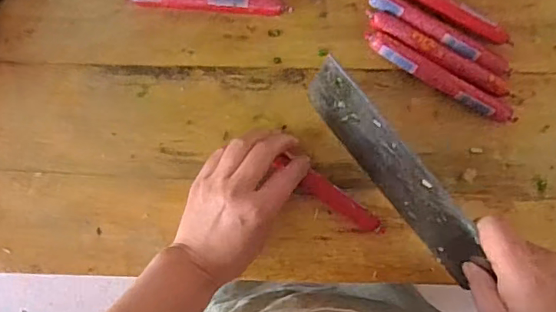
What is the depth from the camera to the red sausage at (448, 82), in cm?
44.1
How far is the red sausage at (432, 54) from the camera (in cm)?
43.8
